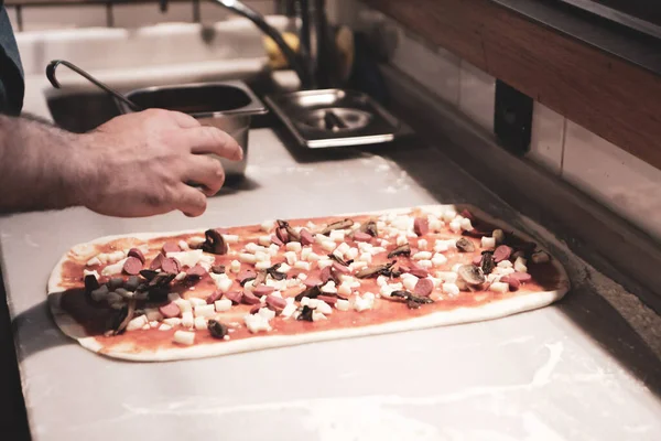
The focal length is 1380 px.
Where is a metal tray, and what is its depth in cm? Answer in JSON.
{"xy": [335, 118], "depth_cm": 181.8}
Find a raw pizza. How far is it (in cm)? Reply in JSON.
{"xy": [295, 280], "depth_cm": 139.4}
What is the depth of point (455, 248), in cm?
146.8
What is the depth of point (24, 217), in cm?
157.6
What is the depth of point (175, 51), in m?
2.098
